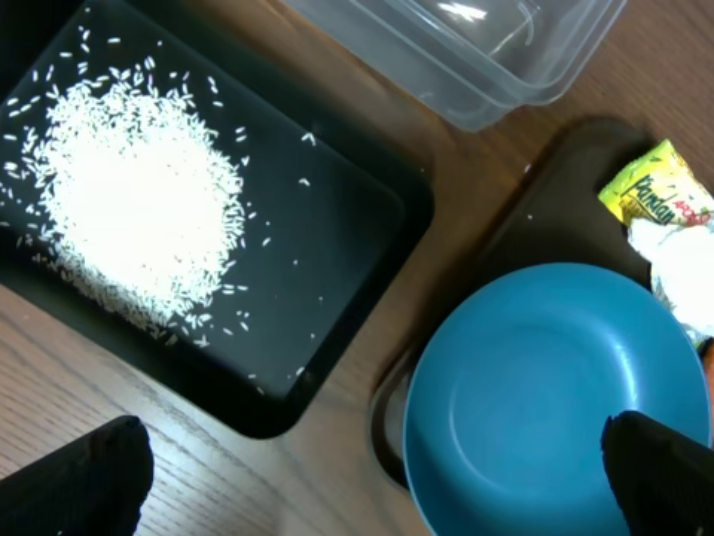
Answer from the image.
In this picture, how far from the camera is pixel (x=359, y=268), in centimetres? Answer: 32.5 centimetres
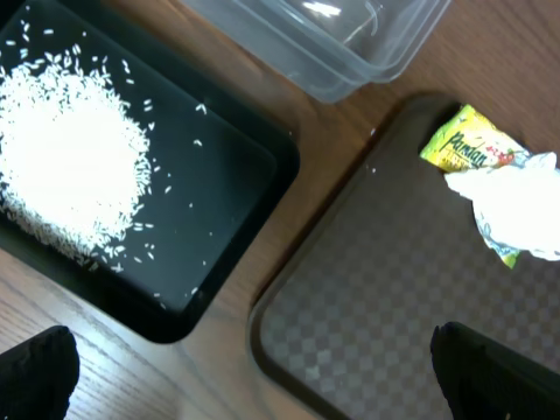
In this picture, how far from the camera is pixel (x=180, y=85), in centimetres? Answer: 31.5 centimetres
